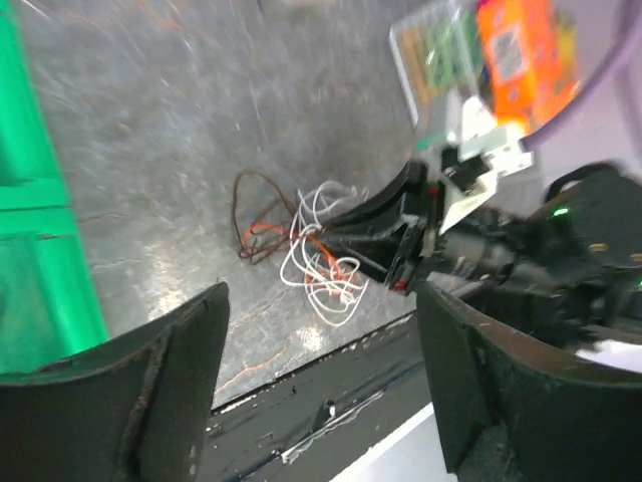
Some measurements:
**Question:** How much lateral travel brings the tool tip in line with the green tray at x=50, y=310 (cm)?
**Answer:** 14.9 to the left

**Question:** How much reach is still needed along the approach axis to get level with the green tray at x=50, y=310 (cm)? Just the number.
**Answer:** 2.8

